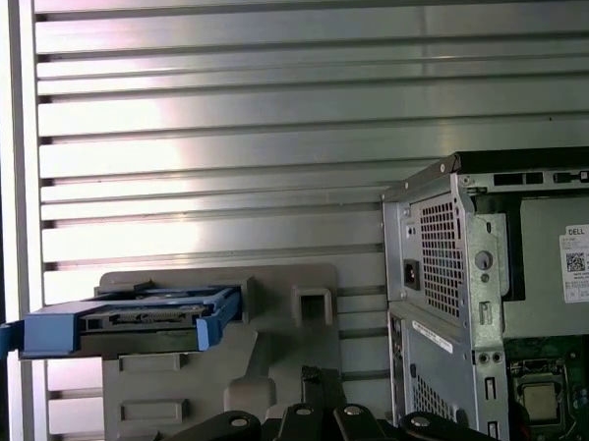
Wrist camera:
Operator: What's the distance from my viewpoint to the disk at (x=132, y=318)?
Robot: 0.209 metres
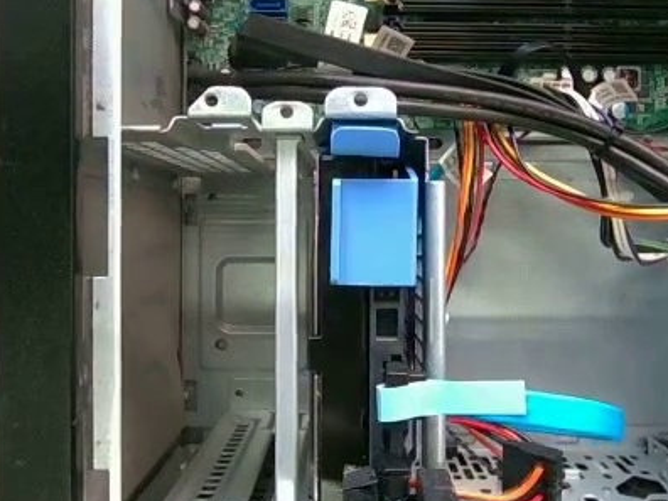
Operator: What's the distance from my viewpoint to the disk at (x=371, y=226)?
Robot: 0.163 metres
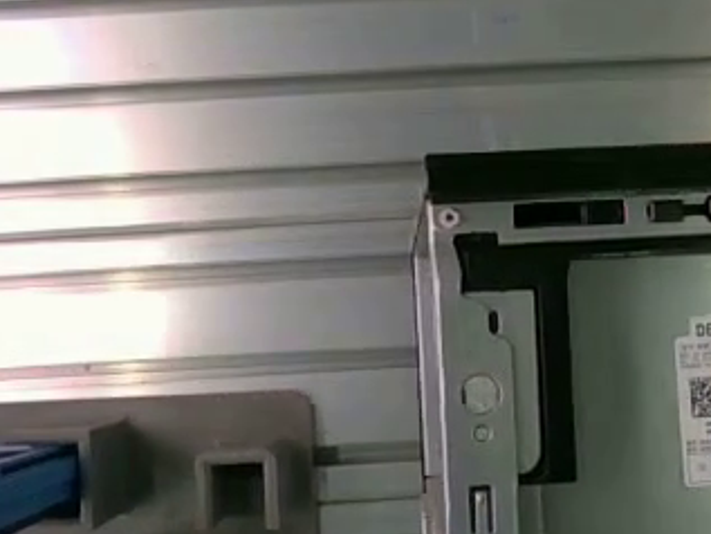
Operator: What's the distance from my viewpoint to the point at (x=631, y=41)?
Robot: 0.383 metres
